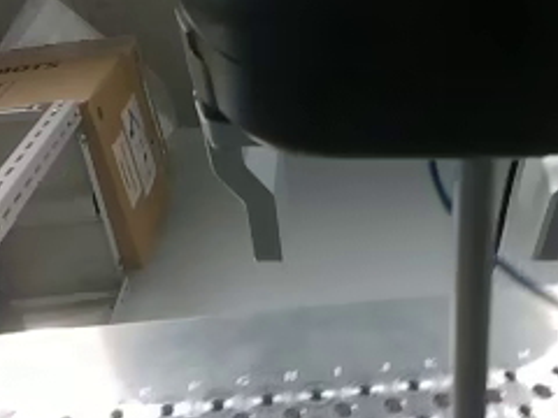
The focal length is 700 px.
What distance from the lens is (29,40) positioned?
1.966m

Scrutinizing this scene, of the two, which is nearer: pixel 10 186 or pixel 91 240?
pixel 10 186

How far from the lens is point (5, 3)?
7.444 ft

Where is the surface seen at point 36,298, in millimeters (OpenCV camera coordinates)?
(-537, 200, 1639)

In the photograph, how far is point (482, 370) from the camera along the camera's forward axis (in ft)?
0.688

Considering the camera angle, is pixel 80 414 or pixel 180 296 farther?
pixel 180 296

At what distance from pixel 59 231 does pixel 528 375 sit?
1.392 meters

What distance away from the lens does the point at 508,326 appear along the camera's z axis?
1.018 ft

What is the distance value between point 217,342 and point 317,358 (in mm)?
49

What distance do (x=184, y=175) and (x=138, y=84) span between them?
39.1cm

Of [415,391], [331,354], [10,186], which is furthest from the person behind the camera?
[10,186]

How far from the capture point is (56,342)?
34.0cm

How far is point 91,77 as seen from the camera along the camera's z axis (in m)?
1.549

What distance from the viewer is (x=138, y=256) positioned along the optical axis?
1616 millimetres

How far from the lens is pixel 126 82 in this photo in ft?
5.555

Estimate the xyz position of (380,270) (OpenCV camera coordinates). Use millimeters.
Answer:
(229, 140, 1584)

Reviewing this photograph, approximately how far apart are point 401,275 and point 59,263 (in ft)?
2.452
